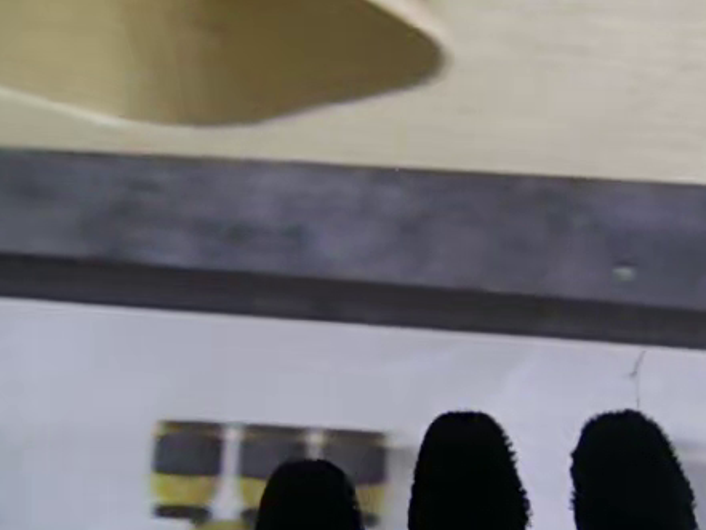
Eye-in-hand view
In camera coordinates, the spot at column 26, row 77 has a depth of 23.8 cm.
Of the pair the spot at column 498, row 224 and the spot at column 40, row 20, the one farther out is the spot at column 498, row 224.
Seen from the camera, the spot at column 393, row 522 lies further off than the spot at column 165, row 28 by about 17.7 cm.
